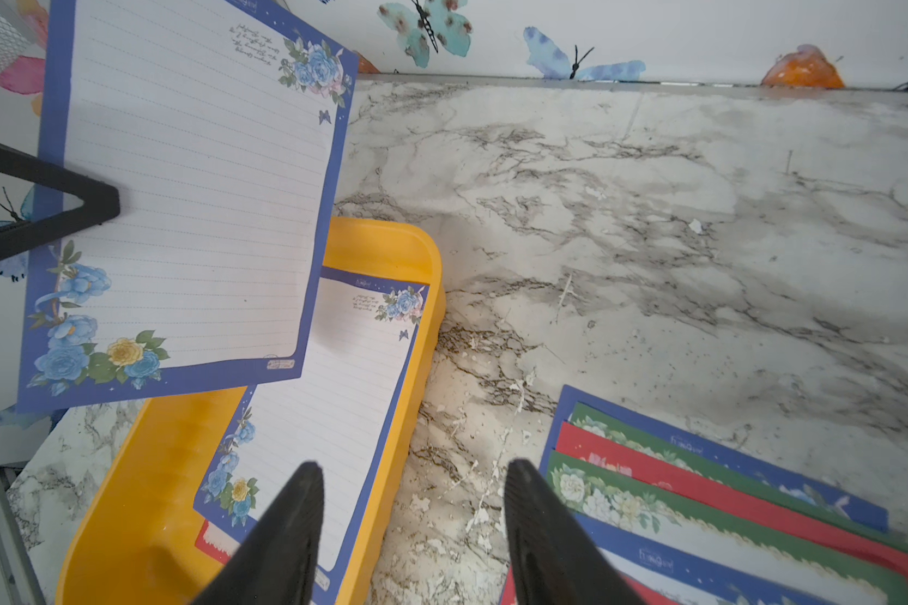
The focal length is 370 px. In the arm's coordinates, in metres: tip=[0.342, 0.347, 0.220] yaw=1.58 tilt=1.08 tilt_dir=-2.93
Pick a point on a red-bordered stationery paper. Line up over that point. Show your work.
Red-bordered stationery paper: at (581, 445)
Going straight down, the gripper lands at: (506, 516)
Error right in the image ≈ 0.058 m
Error up in the image ≈ 0.040 m
Image right, in the arm's axes = (cos(yaw), sin(yaw)) = (cos(1.58), sin(1.58)) = (-0.009, 1.000)
Image up, in the arm's axes = (-sin(yaw), cos(yaw)) = (-1.000, -0.009)
Move = error right * image right + error up * image up = 0.058 * (-0.009, 1.000) + 0.040 * (-1.000, -0.009) = (-0.041, 0.058) m
Goal = tip + move = (0.342, 0.347) + (-0.041, 0.058) = (0.301, 0.405) m
Distance to move = sqrt((-0.041)^2 + 0.058^2) = 0.071 m
Lined up before moving (within 0.02 m)? 0.071 >= 0.02, so no
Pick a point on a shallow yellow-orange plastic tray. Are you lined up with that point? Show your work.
Shallow yellow-orange plastic tray: at (134, 558)
Going straight down, the gripper lands at: (506, 516)
Error right in the image ≈ -0.318 m
Error up in the image ≈ -0.030 m
Image right, in the arm's axes = (cos(yaw), sin(yaw)) = (cos(1.58), sin(1.58)) = (-0.009, 1.000)
Image up, in the arm's axes = (-sin(yaw), cos(yaw)) = (-1.000, -0.009)
Move = error right * image right + error up * image up = -0.318 * (-0.009, 1.000) + (-0.030) * (-1.000, -0.009) = (0.033, -0.318) m
Goal = tip + move = (0.342, 0.347) + (0.033, -0.318) = (0.375, 0.029) m
Distance to move = sqrt(0.033^2 + (-0.318)^2) = 0.320 m
Lined up (within 0.02 m)? 0.320 >= 0.02, so no
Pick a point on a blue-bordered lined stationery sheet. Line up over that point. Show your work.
Blue-bordered lined stationery sheet: at (199, 92)
Going straight down, the gripper lands at: (506, 516)
Error right in the image ≈ -0.098 m
Error up in the image ≈ 0.161 m
Image right, in the arm's axes = (cos(yaw), sin(yaw)) = (cos(1.58), sin(1.58)) = (-0.009, 1.000)
Image up, in the arm's axes = (-sin(yaw), cos(yaw)) = (-1.000, -0.009)
Move = error right * image right + error up * image up = -0.098 * (-0.009, 1.000) + 0.161 * (-1.000, -0.009) = (-0.160, -0.099) m
Goal = tip + move = (0.342, 0.347) + (-0.160, -0.099) = (0.182, 0.248) m
Distance to move = sqrt((-0.160)^2 + (-0.099)^2) = 0.188 m
Lined up before moving (within 0.02 m)? 0.188 >= 0.02, so no
